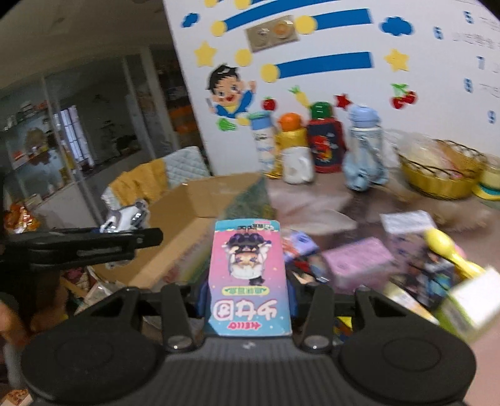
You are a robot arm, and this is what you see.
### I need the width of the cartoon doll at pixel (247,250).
Approximately 0.021 m

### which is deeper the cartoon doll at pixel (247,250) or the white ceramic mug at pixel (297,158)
The white ceramic mug

